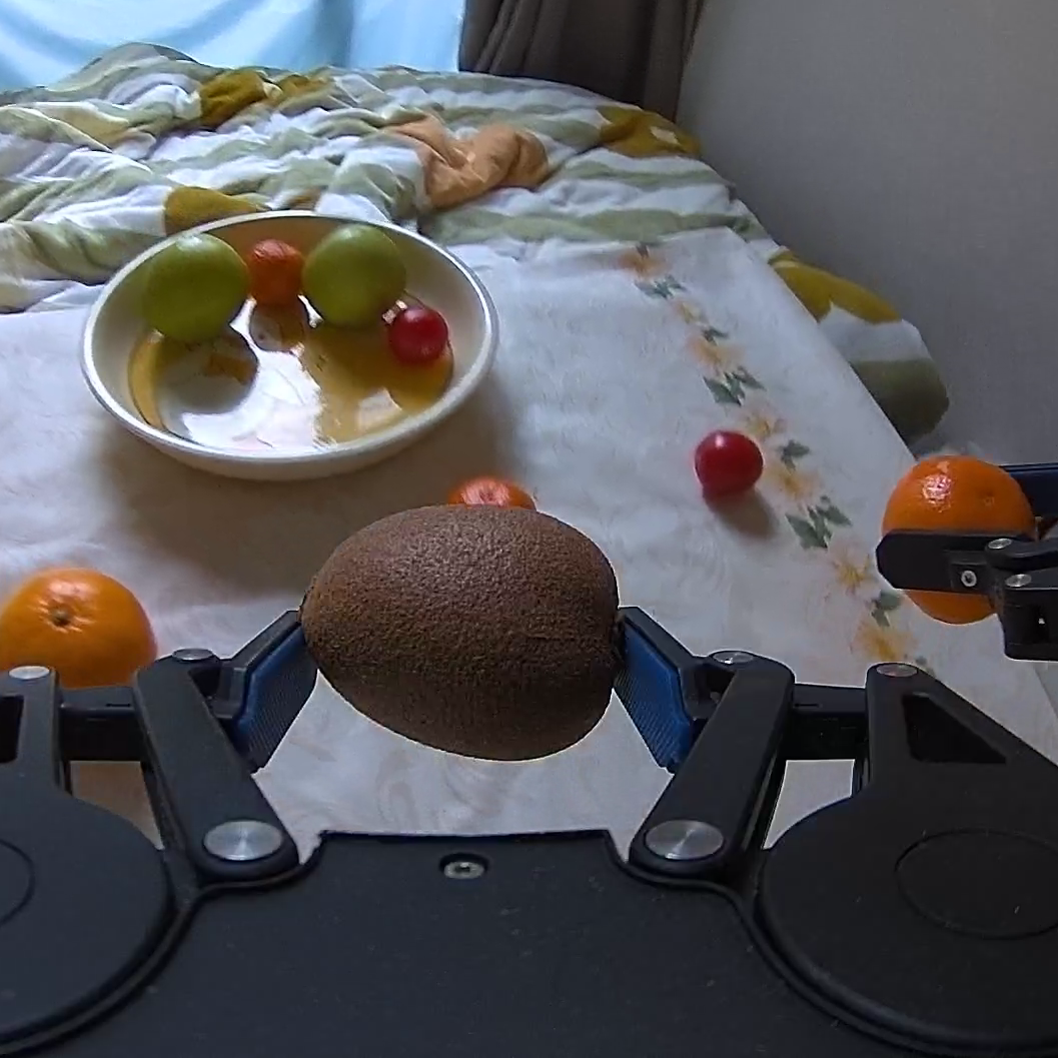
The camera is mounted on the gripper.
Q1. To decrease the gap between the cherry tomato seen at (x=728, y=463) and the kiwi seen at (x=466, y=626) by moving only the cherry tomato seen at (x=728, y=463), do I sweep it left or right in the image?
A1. Left.

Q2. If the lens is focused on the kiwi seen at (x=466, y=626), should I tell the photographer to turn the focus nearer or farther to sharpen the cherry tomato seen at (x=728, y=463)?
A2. Farther.

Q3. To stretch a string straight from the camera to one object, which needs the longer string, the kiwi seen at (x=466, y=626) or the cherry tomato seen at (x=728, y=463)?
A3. The cherry tomato.

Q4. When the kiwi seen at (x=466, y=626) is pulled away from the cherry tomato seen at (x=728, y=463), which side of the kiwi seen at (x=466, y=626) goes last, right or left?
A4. Right.

